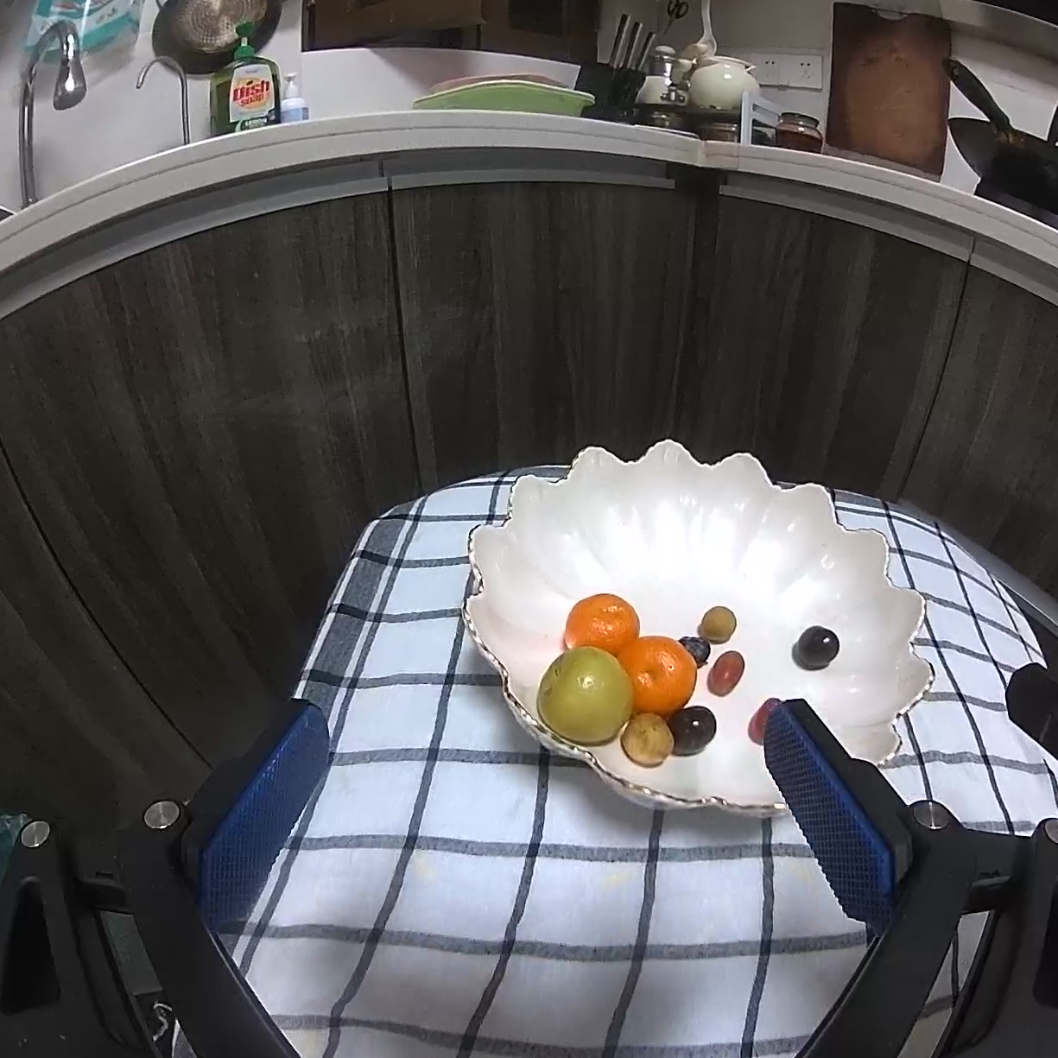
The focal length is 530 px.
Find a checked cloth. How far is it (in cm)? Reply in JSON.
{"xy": [465, 871], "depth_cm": 22.2}
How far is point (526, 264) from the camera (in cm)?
51.1
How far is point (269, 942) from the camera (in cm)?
17.6
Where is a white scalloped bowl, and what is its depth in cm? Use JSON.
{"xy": [725, 517], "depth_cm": 38.7}
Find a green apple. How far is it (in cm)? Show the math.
Position in the image: (584, 695)
Opposite edges: (547, 670), (627, 722)
Size in the image = √((627 − 547)² + (722 − 670)²) = 95 px
True size ≈ 4.7 cm
Distance = focal length × true size ÷ size in the image = 530 × 4.7 ÷ 95 = 26.2 cm
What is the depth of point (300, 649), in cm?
58.4
